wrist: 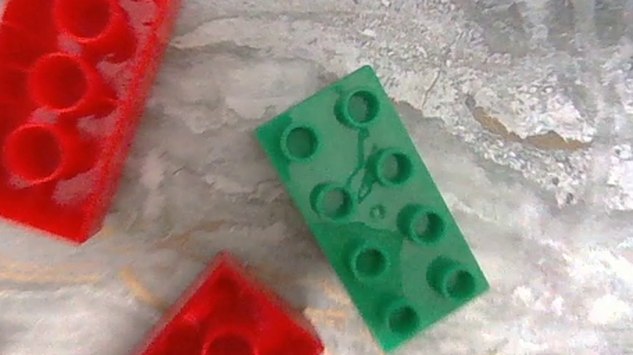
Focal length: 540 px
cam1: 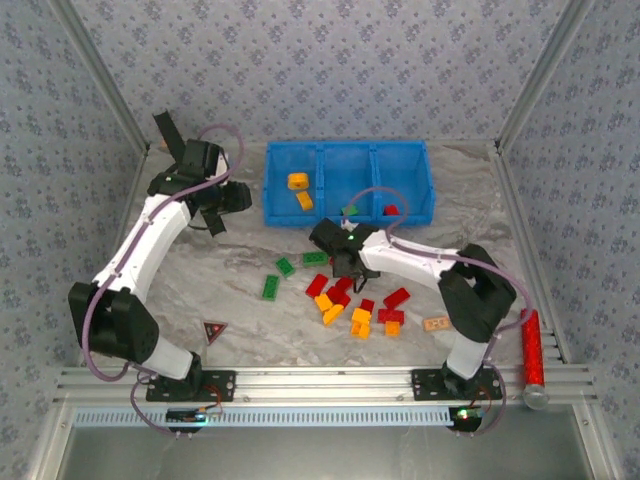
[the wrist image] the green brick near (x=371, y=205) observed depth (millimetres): 129
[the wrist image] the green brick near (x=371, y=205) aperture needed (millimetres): 32
